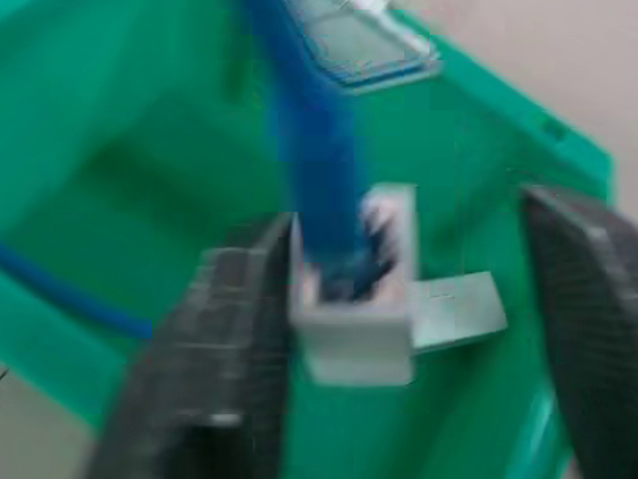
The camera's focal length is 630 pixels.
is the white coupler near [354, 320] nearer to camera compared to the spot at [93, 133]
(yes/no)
yes
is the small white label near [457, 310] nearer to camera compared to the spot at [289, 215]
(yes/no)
no
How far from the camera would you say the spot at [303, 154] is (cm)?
Around 7.5 cm.
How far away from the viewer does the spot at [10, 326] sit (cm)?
The spot at [10, 326] sits about 11.1 cm away.
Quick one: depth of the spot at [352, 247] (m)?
Estimated at 0.085 m.
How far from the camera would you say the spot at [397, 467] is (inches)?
7.3 in or so.
